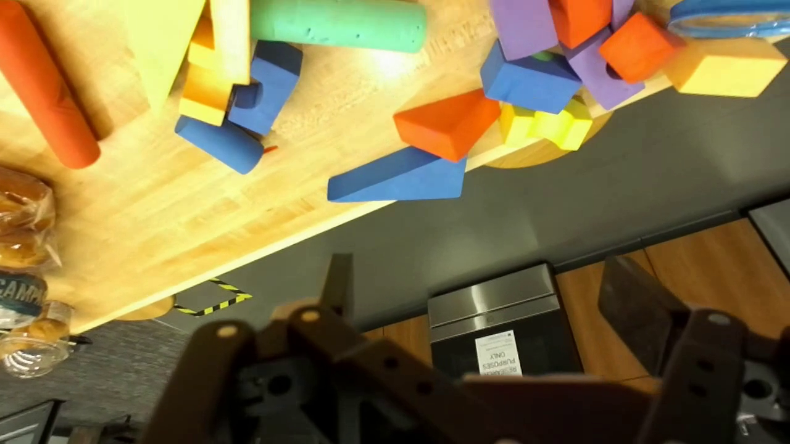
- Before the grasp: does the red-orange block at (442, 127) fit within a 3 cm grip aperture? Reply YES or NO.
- NO
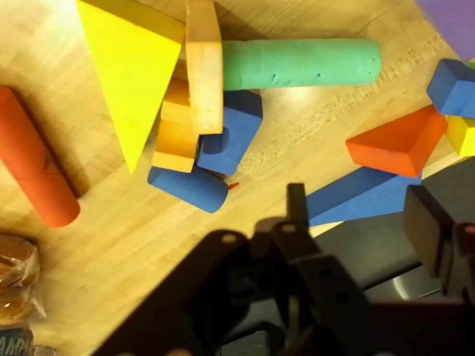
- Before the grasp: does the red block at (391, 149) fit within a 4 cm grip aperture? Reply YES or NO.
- NO
